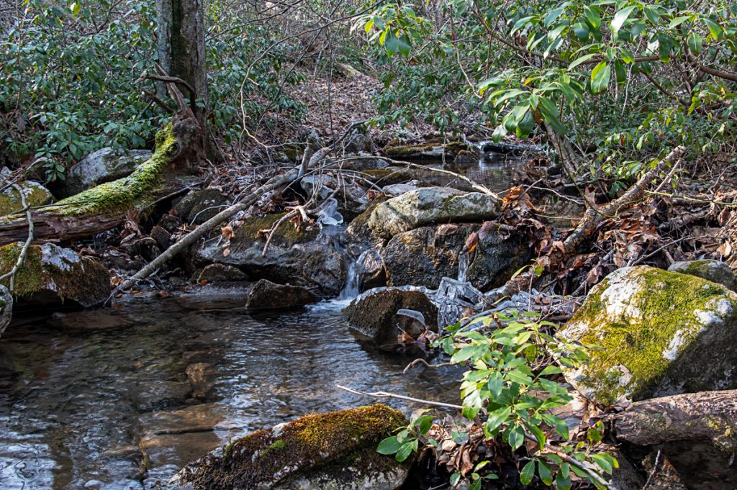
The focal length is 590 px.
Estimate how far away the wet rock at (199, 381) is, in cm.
473.4
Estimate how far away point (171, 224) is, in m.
8.31
